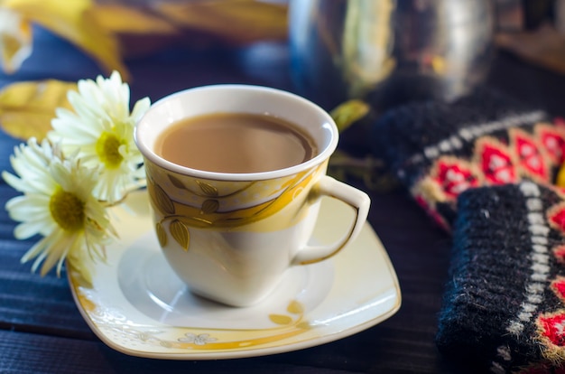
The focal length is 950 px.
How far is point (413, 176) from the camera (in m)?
0.484
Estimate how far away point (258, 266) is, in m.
0.393
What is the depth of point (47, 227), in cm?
40.7
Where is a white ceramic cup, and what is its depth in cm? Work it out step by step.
Position in the image: (241, 206)
Edge pixels: (207, 87), (270, 291)
Size in the image = √((270 - 207)² + (291 - 87)²) = 214 px
Actual size ≈ 8.6 cm
Depth = focal length · actual size / size in the image = 950 · 8.6 / 214 = 38.2 cm
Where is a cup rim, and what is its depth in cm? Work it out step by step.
Position in the image: (240, 176)
Edge pixels: (135, 140), (338, 135)
Size in the image = √((338 - 135)² + (140 - 135)²) = 203 px
Actual size ≈ 7.9 cm
Depth = focal length · actual size / size in the image = 950 · 7.9 / 203 = 37.0 cm
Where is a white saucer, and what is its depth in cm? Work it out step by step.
Position in the image: (223, 330)
Edge pixels: (74, 297), (399, 294)
Size in the image = √((399 - 74)² + (297 - 294)²) = 325 px
Actual size ≈ 13.7 cm
Depth = focal length · actual size / size in the image = 950 · 13.7 / 325 = 40.0 cm
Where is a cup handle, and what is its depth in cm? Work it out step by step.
Position in the image: (356, 229)
Edge pixels: (312, 263), (351, 186)
Size in the image = √((351 - 312)² + (263 - 186)²) = 86 px
Actual size ≈ 3.5 cm
Depth = focal length · actual size / size in the image = 950 · 3.5 / 86 = 38.7 cm
